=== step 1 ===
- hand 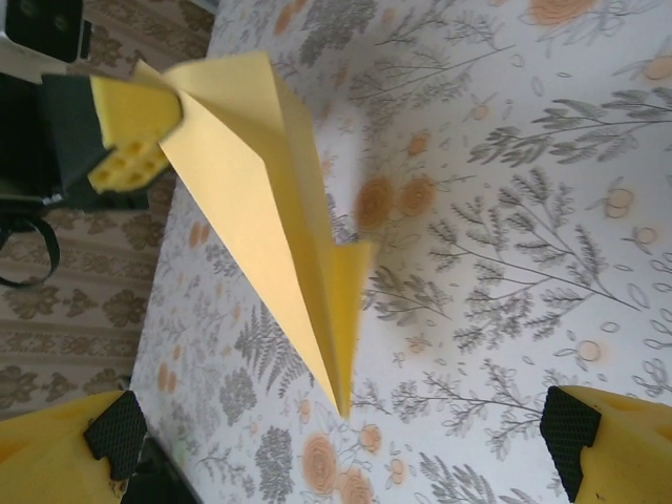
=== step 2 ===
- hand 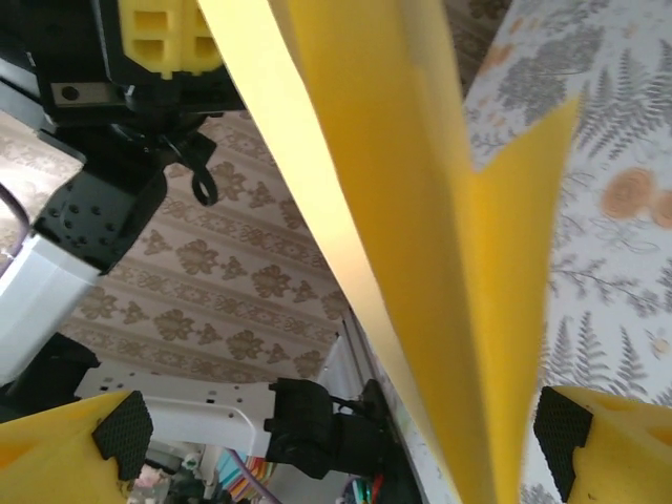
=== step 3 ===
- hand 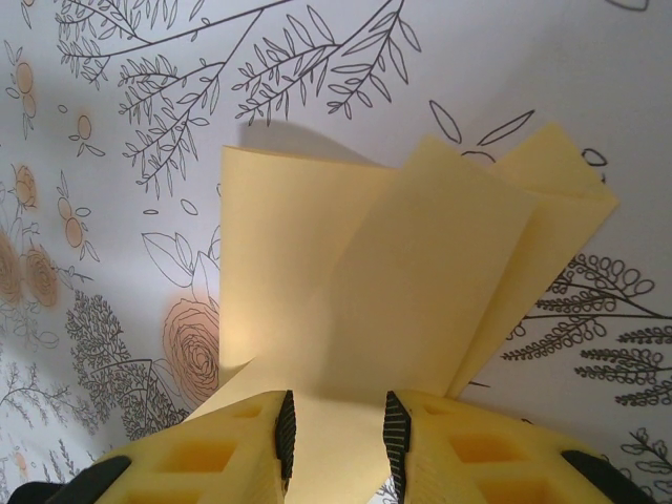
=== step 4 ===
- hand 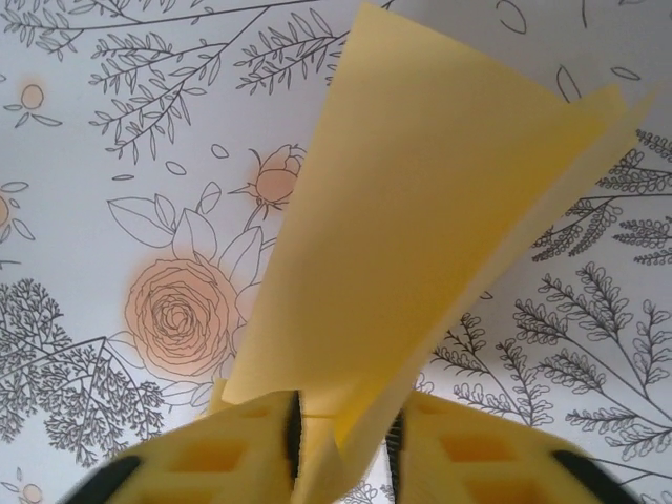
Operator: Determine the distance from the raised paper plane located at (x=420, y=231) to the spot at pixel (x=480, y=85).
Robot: 4.1 cm
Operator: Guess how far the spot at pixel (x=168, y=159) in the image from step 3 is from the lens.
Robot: 11.9 cm
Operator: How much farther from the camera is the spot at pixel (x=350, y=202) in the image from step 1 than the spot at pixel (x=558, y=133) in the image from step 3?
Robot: 26.4 cm
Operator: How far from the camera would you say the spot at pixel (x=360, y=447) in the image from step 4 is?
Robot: 10.2 cm
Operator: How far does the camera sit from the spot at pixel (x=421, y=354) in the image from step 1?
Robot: 24.8 cm
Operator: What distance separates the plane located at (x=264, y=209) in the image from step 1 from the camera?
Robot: 19.4 cm
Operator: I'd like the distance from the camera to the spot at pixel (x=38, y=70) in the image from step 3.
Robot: 14.8 cm
